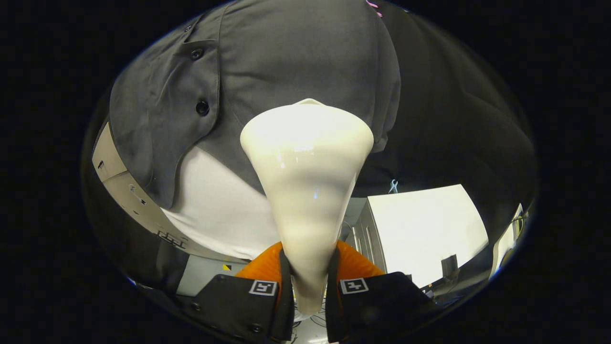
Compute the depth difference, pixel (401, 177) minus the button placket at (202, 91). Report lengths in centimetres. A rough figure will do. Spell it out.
ninety-five centimetres
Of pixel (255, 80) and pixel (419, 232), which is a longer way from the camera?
pixel (419, 232)
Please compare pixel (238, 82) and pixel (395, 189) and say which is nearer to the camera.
pixel (238, 82)
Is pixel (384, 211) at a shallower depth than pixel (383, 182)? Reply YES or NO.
YES
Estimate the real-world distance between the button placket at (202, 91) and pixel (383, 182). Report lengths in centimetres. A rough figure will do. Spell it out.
one hundred twenty-nine centimetres
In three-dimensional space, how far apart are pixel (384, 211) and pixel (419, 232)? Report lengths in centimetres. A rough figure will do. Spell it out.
sixteen centimetres
